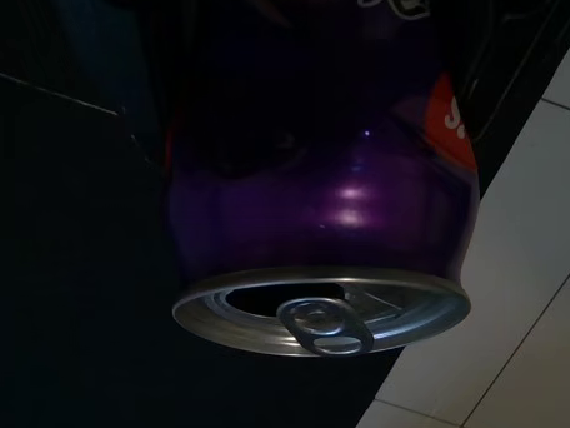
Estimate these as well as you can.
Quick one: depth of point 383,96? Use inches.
About 2.6 inches.
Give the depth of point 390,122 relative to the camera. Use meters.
About 0.065 meters.
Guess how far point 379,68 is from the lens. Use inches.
About 2.6 inches.
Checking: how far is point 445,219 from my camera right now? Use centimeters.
About 6.9 centimeters.
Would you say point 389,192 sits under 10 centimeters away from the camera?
Yes.
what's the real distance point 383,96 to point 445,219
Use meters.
About 0.019 meters.
